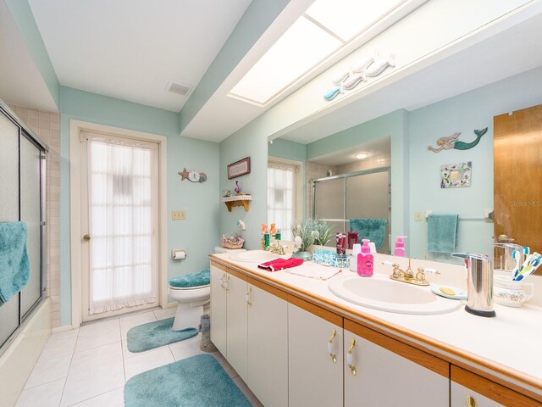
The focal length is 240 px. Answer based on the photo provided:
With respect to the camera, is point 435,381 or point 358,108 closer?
point 435,381

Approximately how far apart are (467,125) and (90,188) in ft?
10.2

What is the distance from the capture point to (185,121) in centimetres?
270

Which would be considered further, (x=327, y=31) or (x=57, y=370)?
(x=57, y=370)

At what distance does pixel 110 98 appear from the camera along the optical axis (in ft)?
8.34

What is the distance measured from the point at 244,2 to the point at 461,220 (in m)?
1.67

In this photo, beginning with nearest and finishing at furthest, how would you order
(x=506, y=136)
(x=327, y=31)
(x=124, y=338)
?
(x=506, y=136) → (x=327, y=31) → (x=124, y=338)

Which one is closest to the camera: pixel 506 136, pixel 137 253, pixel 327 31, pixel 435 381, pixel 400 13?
pixel 435 381

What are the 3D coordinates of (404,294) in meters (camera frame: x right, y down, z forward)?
(0.59, 0.40, 1.06)

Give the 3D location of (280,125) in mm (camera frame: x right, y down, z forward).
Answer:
(82, -655, 2014)

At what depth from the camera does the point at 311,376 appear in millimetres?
1002

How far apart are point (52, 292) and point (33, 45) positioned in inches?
81.5

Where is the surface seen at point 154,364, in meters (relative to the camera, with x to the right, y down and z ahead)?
(-0.88, 1.22, 1.81)

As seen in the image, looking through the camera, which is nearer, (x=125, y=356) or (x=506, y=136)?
(x=506, y=136)

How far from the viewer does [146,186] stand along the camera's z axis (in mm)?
2791

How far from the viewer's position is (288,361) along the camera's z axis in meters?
1.12

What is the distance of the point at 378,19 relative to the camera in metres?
1.19

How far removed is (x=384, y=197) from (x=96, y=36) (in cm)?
223

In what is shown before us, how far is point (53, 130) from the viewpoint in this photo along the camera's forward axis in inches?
89.8

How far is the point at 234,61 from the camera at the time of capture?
1.60m

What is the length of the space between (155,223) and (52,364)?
4.77 feet

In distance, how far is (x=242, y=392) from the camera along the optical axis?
152 centimetres

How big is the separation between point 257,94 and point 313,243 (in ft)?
4.32
